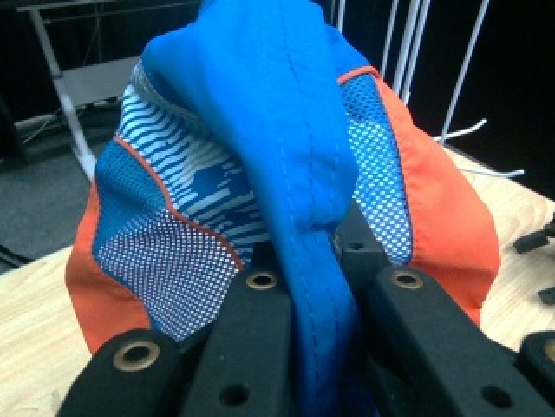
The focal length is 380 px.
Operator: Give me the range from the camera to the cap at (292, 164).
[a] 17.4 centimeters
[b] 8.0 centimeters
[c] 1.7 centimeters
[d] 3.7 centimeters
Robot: [b]
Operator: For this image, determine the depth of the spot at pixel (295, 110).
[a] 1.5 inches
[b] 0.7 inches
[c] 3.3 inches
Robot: [c]
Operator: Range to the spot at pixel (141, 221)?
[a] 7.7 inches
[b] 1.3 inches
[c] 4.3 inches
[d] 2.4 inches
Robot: [c]
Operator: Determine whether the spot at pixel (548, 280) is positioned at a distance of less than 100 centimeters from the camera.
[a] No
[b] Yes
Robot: [b]
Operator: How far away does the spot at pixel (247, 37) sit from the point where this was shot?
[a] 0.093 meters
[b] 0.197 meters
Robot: [a]
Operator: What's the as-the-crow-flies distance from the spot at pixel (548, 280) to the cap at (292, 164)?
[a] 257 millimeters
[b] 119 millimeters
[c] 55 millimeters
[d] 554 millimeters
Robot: [d]
